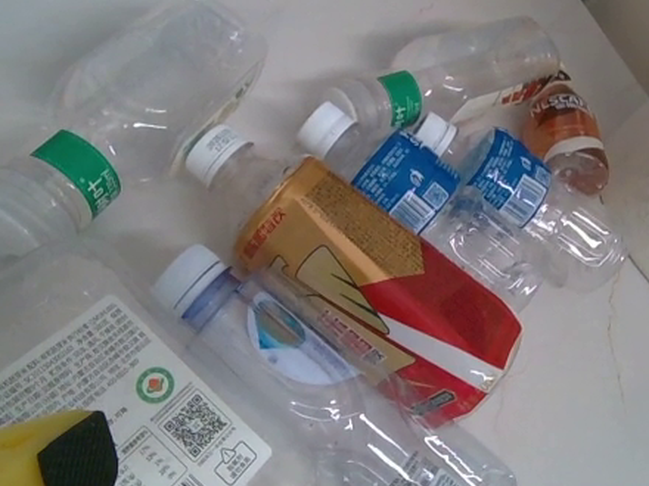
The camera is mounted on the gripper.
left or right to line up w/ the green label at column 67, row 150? left
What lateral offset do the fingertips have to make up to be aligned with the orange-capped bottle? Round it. 0.12 m right
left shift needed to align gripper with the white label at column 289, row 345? yes
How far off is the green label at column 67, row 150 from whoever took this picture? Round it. roughly 0.24 m
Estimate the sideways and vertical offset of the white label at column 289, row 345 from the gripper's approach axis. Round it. 0.05 m left; 0.11 m down
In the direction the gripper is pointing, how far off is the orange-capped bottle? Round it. roughly 0.35 m
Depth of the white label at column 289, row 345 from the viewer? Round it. roughly 0.29 m
